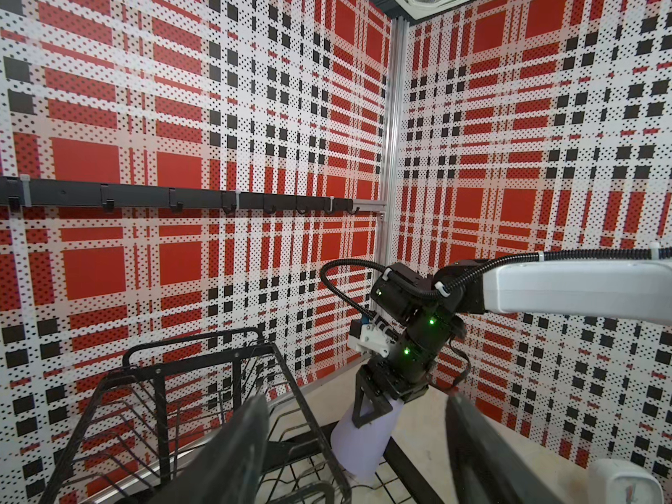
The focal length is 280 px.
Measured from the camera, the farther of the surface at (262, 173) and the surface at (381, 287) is the surface at (262, 173).
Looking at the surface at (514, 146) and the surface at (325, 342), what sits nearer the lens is the surface at (514, 146).
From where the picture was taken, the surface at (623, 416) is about 20.6 inches away.
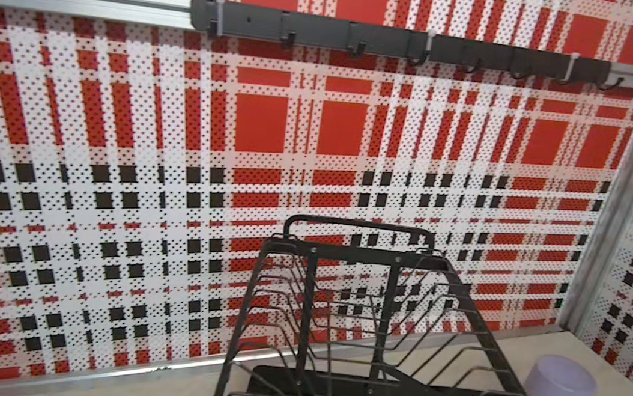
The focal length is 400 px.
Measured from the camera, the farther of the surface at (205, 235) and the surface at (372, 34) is the surface at (205, 235).
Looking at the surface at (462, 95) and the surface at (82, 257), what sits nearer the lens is the surface at (82, 257).
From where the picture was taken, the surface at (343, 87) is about 22.0 inches away.
